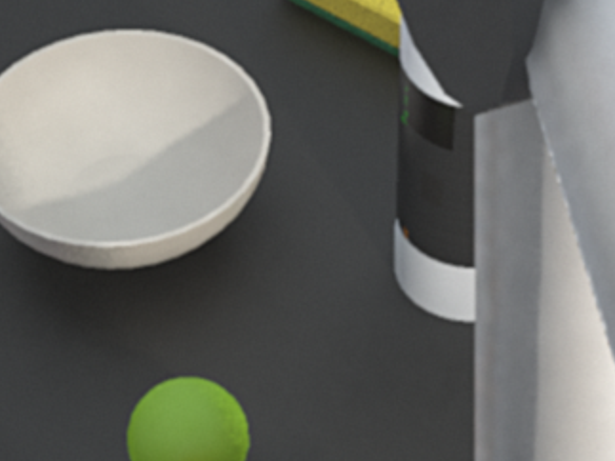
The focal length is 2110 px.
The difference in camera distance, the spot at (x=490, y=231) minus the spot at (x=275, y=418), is -46.7 cm.
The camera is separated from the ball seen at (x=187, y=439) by 96.5 cm.
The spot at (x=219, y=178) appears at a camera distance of 113.1 cm.
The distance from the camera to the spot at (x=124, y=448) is 102.4 cm.
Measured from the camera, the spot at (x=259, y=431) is 103.1 cm away.
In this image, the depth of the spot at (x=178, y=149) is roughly 115.3 cm.
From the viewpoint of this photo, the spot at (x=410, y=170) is 102.1 cm away.
